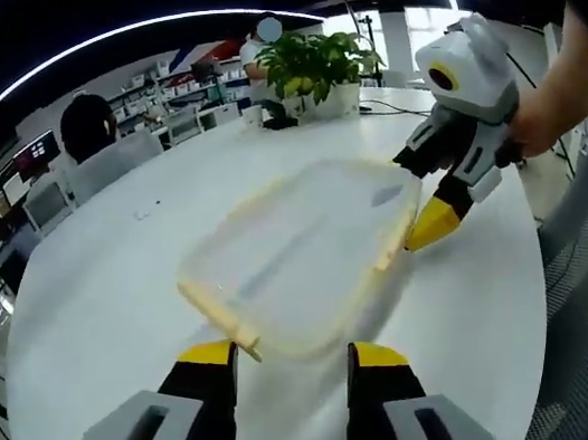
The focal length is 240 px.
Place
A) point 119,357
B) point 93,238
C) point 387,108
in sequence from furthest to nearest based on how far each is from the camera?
point 387,108 > point 93,238 > point 119,357

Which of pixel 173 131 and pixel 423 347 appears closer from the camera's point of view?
pixel 423 347

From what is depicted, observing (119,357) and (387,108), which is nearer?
(119,357)

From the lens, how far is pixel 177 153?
30.44 inches

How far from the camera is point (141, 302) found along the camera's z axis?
20.7 cm

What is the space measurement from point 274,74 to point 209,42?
6227 mm

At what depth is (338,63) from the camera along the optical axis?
1.857 feet

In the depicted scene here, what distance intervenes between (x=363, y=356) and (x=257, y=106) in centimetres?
79.2

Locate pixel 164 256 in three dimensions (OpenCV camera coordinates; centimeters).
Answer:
(-16.4, 4.4, 26.7)

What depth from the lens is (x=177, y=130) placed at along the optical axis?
2661 millimetres

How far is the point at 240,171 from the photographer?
447 mm

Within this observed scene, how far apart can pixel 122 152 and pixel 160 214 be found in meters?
0.729

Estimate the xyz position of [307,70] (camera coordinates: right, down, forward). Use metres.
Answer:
(0.040, -0.430, 0.583)

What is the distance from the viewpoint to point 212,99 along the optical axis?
3878mm

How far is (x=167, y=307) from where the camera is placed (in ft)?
0.645

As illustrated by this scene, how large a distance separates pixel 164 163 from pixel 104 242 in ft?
1.435

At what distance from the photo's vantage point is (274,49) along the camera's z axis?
59.0 cm

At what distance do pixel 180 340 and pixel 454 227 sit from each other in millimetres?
238

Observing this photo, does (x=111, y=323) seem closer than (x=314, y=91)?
Yes

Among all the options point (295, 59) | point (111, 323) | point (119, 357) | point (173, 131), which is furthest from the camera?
point (173, 131)

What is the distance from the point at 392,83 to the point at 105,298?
4.270m

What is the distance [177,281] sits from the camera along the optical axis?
0.225m

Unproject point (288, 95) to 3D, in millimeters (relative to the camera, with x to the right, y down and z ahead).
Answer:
(-14, -362, 619)
